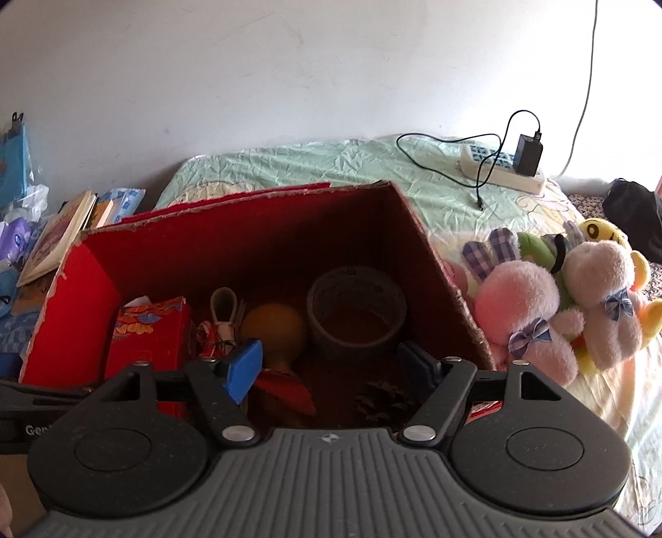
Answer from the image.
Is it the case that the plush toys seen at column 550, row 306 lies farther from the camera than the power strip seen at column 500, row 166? no
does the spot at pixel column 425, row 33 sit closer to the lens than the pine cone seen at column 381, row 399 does no
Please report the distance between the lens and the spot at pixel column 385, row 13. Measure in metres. Somewhere near 0.421 metres.
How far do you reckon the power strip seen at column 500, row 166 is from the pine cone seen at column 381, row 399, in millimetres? It comes to 468 millimetres.
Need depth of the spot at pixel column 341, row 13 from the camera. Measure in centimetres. The camera is 41.9 centimetres from the spot at pixel column 341, row 13.
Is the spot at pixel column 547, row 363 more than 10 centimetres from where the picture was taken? yes
